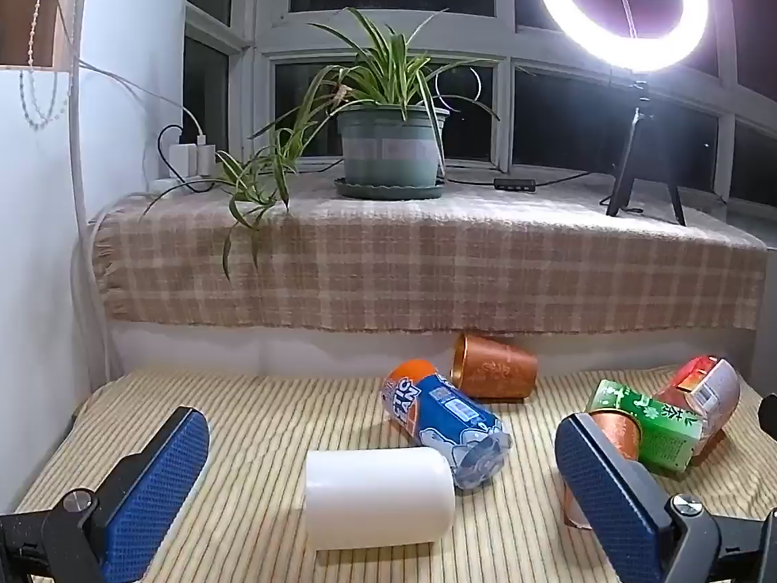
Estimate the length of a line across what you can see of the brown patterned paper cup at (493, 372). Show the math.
True span ≈ 6.1 cm
Endpoints: (487, 398), (501, 342)
Apparent span = sqrt((501 - 487)^2 + (398 - 342)^2) = 58 px
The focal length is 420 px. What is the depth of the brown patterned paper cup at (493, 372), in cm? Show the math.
Distance from the camera = focal length * true span / apparent span = 420 * 6.1 / 58 = 44.2 cm
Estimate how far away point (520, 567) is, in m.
0.24
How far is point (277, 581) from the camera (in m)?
0.23
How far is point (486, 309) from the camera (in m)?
0.45
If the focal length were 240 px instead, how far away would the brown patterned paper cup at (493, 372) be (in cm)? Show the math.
Distance from the camera = focal length * true span / apparent span = 240 * 6.1 / 58 = 25.2 cm
